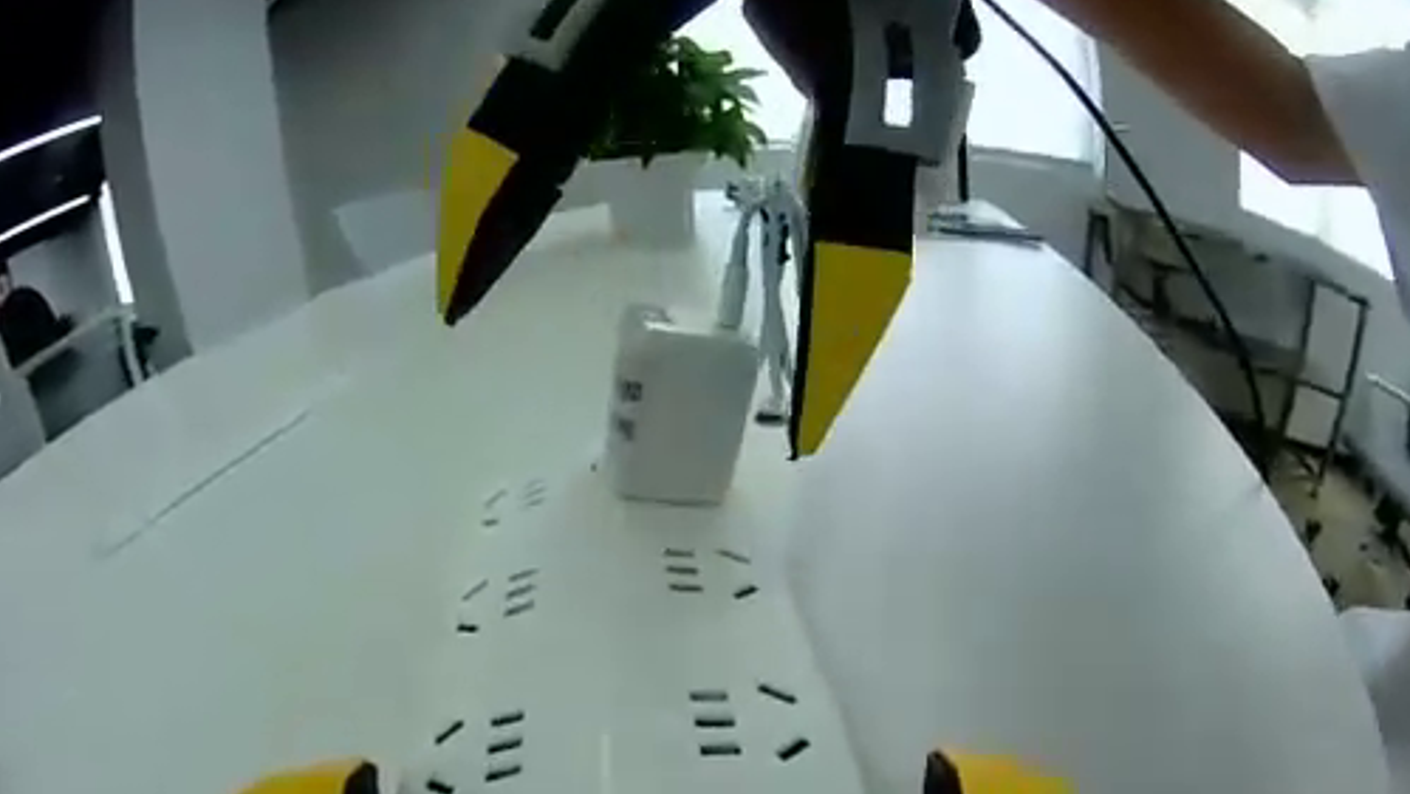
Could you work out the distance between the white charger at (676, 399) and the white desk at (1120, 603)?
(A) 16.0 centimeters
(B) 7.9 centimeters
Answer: A
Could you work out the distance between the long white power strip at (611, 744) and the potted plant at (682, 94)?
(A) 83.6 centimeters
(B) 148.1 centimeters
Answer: A
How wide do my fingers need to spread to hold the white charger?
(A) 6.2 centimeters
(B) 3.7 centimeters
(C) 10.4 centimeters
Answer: B
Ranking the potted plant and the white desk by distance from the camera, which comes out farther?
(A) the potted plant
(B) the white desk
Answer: A
